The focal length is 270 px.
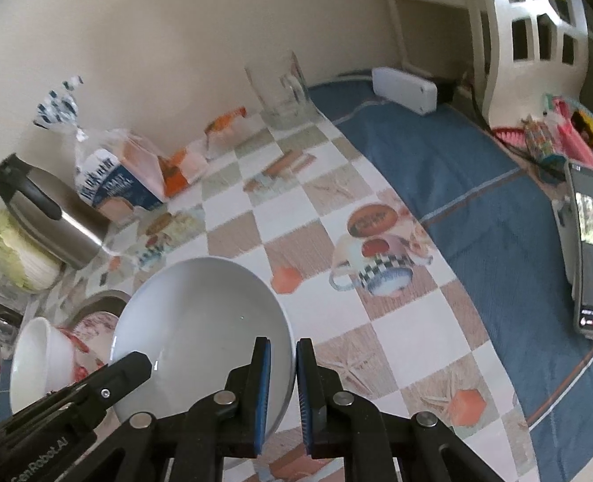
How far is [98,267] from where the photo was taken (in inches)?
15.39

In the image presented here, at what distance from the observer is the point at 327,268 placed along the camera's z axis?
25.2 centimetres

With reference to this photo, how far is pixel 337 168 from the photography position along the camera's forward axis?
325 mm

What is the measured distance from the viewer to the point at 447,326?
187mm

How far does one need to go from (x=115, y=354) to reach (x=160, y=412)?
44mm

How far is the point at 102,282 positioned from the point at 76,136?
0.256 metres

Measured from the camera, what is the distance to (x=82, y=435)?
0.189ft

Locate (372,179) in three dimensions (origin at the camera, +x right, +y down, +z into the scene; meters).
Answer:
(0.087, -0.071, 0.297)

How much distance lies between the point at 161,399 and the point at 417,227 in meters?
0.256

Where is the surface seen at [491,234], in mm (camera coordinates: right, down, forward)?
(190, -12, 216)

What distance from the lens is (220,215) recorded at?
345 mm

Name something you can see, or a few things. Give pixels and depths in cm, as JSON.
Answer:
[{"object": "blue cloth", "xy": [474, 192], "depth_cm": 24.8}, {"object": "white box", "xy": [405, 90], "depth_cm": 34.6}, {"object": "bowl", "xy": [204, 329], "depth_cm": 15.4}]

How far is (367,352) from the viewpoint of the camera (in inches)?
7.76

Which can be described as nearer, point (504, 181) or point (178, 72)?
point (504, 181)

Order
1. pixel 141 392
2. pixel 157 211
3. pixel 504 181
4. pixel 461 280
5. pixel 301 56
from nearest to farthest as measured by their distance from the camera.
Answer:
pixel 141 392, pixel 461 280, pixel 504 181, pixel 157 211, pixel 301 56

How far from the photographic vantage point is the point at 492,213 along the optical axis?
0.745ft

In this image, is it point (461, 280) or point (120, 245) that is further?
point (120, 245)

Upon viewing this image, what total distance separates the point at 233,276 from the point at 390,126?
315mm
